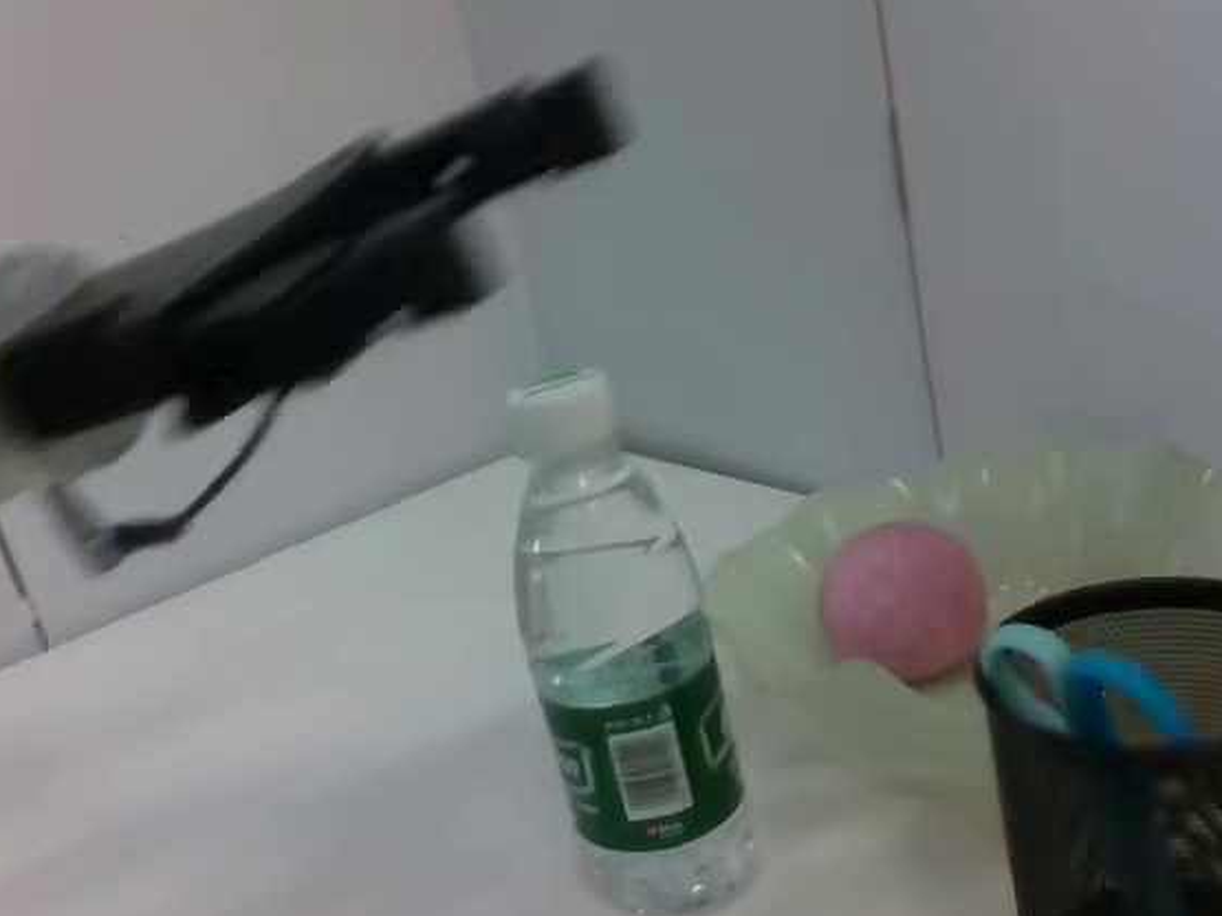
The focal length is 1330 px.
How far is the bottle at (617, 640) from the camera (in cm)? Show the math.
True size ≈ 18.1 cm
Opposite edges: (560, 374), (677, 914)
Apparent size = √((677 − 560)² + (914 − 374)²) = 553 px
Depth = focal length × true size / apparent size = 1330 × 18.1 / 553 = 43.5 cm
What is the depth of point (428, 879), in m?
0.49
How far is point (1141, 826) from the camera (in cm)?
29.6
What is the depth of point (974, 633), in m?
0.52
